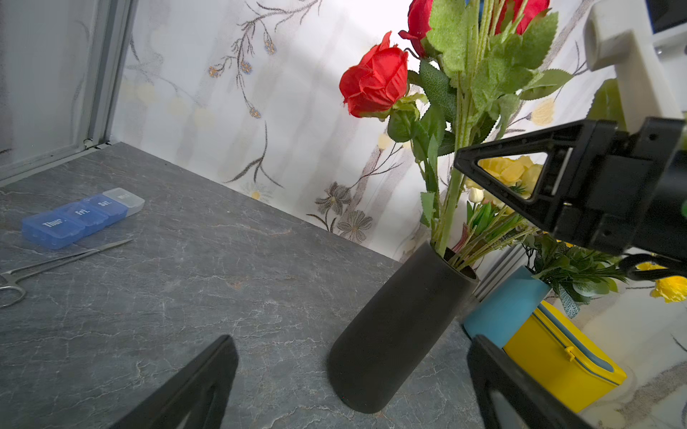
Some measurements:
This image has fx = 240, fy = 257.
[request] Give the depth of the blue pill organiser at pixel [78, 220] relative to the camera. Give it in centimetres. Digits only.
[reply] 27.1
[request] Range to the point at [554, 325]? Give it in centimetres. Digits only.
[reply] 58.2
[request] Please report the distance between the lens and the point at [200, 183]. Give it in centimetres. Digits only.
[reply] 49.6
[request] For the log: distance between the point at [200, 183] and the blue pill organiser at pixel [78, 220]? Give it in centimetres. Digits only.
[reply] 23.4
